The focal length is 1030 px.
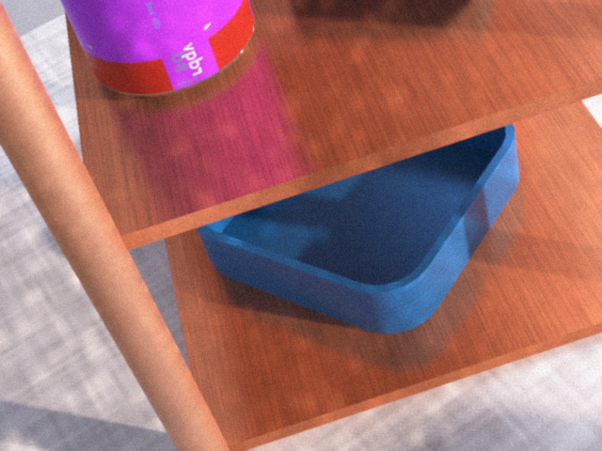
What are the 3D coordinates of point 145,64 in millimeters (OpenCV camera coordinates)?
(-63, -65, 415)

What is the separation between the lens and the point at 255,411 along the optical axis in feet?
1.612

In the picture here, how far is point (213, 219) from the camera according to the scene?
38.3 centimetres

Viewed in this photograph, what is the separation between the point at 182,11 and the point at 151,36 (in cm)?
1.5

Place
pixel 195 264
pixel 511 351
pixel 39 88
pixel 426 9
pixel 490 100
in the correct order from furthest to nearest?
pixel 195 264 → pixel 511 351 → pixel 426 9 → pixel 490 100 → pixel 39 88

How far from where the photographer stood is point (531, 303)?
0.498 m

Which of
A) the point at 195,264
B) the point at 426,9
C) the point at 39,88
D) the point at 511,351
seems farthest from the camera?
the point at 195,264

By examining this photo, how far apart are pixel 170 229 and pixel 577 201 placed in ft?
0.810

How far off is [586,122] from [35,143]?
34.7cm

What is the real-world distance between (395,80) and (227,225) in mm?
198

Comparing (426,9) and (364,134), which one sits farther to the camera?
(426,9)

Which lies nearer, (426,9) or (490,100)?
(490,100)

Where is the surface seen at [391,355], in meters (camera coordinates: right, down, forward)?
(0.044, 0.062, 0.496)

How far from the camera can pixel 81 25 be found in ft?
1.356

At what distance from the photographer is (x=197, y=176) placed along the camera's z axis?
0.392 m

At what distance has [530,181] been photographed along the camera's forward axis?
554mm

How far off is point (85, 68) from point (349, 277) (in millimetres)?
171

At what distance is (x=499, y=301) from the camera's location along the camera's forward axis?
50.4 centimetres

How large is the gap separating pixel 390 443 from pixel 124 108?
7.55 inches

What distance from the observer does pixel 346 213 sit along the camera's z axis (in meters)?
0.564

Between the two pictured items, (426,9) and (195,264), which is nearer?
(426,9)

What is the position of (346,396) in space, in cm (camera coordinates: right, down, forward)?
(2.1, 8.1, 48.5)

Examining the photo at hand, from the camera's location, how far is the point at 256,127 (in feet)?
1.327
